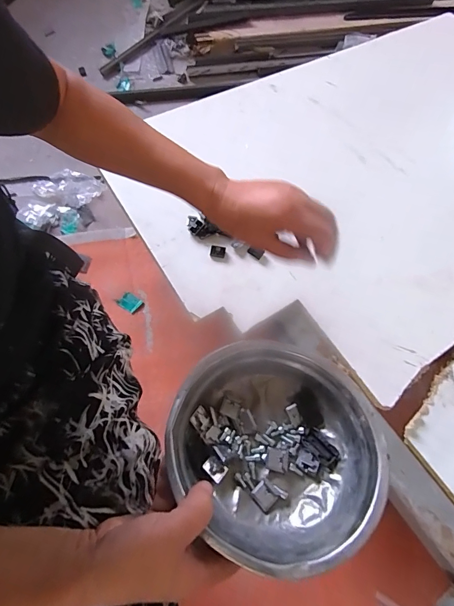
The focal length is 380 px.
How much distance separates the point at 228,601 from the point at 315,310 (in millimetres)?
517

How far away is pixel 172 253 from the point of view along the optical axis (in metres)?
0.678

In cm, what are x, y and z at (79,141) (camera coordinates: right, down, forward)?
(-16.0, -17.6, 37.8)

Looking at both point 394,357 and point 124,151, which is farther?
point 394,357

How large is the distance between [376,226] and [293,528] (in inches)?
22.80

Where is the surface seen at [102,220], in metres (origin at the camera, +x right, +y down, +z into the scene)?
(-0.336, -0.224, 0.965)

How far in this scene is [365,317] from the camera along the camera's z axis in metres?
0.668

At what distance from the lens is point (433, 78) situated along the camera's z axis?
954 mm

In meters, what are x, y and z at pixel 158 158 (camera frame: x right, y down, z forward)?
(-0.072, -0.151, 0.372)

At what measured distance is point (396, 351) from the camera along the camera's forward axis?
2.144ft

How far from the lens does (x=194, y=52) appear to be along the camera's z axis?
1300 millimetres

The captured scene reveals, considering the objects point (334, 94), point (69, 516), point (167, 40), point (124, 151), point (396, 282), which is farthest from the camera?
point (167, 40)

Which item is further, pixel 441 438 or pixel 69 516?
pixel 441 438

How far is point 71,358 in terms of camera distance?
40.9cm

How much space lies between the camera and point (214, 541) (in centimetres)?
31.3

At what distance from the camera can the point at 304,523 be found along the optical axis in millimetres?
356

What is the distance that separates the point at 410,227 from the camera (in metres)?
0.756

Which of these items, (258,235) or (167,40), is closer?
(258,235)

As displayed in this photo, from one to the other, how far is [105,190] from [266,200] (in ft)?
2.569

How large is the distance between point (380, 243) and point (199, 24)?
1.129m

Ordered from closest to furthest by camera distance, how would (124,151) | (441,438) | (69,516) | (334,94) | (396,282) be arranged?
(69,516) → (124,151) → (441,438) → (396,282) → (334,94)

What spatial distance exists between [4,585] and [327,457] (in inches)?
10.79

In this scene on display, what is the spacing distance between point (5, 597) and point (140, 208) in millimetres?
576
